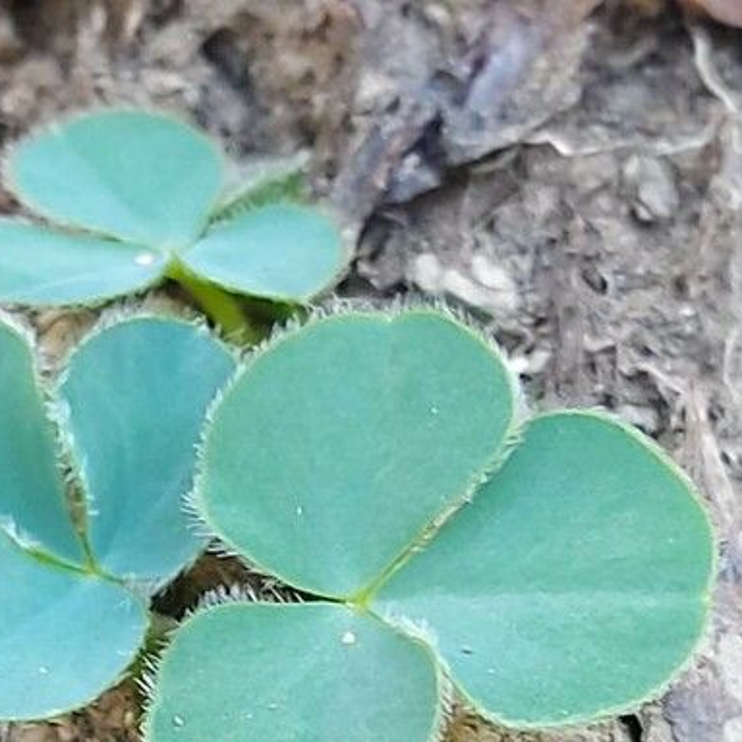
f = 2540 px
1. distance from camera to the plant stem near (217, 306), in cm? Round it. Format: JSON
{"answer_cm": 12}
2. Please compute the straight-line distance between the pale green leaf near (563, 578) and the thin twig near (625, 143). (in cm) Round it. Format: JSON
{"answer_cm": 3}
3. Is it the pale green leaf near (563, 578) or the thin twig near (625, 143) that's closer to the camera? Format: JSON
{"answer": "pale green leaf"}
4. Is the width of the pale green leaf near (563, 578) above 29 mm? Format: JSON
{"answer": false}
